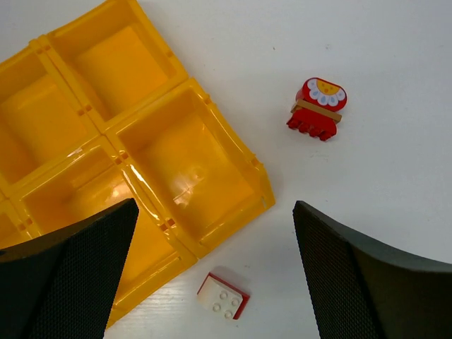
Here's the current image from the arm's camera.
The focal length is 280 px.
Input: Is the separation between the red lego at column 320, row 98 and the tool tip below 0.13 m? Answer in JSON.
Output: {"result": false}
